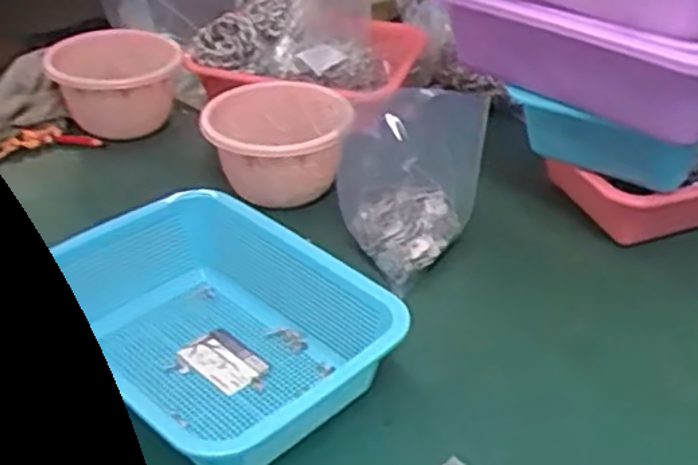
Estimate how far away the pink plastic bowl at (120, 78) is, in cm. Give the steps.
Edges: (42, 65), (181, 65)
Actual size ≈ 15.7 cm
Size in pixels = 181 - 42 = 139 px
Focal length ≈ 810 px
Depth = focal length * actual size / size in pixels = 810 * 15.7 / 139 = 91.5 cm
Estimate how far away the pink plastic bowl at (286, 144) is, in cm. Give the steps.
Edges: (199, 118), (354, 118)
Actual size ≈ 15.8 cm
Size in pixels = 354 - 199 = 155 px
Depth = focal length * actual size / size in pixels = 810 * 15.8 / 155 = 82.6 cm
